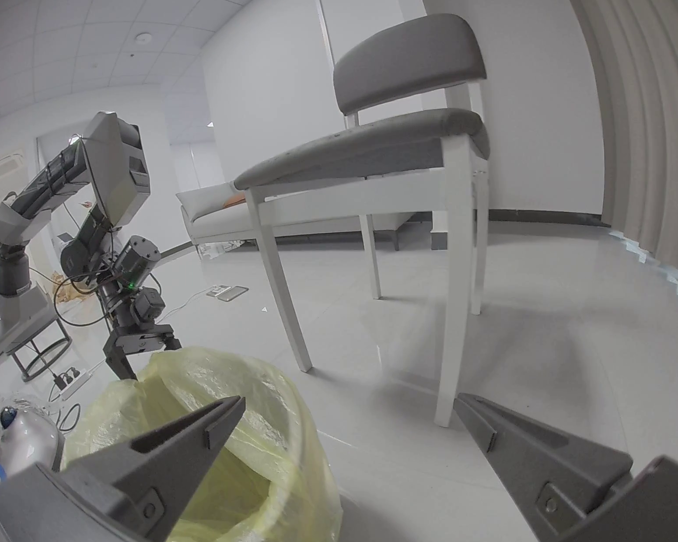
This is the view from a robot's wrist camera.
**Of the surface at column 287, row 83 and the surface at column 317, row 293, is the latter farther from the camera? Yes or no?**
no

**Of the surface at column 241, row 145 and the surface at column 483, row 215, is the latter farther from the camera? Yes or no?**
no

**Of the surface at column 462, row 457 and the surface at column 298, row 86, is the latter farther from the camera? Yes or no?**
yes

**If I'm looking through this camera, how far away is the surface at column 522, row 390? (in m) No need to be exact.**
0.32 meters

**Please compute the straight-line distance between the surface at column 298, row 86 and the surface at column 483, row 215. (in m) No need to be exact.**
2.36 meters

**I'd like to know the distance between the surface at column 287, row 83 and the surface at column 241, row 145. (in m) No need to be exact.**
0.98 meters

